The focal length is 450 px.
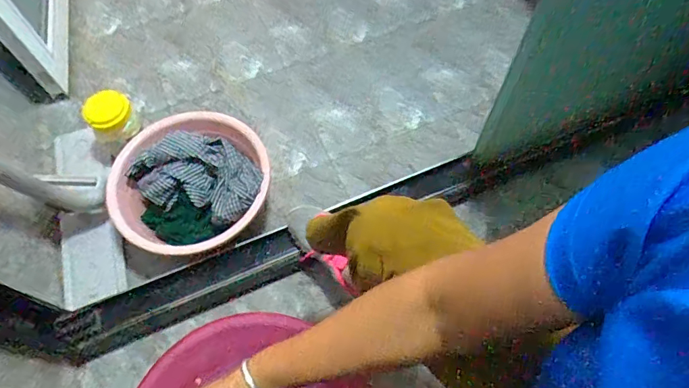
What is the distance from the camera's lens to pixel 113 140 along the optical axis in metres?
0.97

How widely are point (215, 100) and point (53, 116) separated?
0.41 m

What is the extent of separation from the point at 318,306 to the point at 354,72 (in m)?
0.55

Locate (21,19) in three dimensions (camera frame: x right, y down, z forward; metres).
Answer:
(-0.680, -0.367, 0.952)

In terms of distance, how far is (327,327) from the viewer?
44.5 cm

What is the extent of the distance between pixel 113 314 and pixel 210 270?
18.8 centimetres

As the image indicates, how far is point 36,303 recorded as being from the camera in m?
0.75

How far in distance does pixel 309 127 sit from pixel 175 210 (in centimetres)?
36.7

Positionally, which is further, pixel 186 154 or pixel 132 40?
pixel 132 40

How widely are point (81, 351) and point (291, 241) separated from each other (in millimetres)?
422

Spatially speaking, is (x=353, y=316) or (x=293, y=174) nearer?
(x=353, y=316)

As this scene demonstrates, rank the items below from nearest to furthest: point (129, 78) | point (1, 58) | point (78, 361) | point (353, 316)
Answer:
point (353, 316) < point (78, 361) < point (1, 58) < point (129, 78)

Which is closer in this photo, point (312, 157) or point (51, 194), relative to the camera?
point (51, 194)

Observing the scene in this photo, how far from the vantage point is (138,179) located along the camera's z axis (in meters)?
0.87

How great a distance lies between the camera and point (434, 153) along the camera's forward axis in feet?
3.45

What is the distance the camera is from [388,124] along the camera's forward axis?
42.25 inches

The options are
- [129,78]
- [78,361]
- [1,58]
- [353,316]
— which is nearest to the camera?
[353,316]

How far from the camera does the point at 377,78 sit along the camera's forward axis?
42.18 inches

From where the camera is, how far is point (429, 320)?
1.282 ft

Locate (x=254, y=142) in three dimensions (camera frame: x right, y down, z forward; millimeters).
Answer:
(-181, -103, 917)

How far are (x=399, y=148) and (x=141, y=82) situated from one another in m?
0.66

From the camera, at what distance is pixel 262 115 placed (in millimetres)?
1123

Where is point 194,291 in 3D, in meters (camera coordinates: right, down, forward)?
(-0.293, 0.190, 0.883)
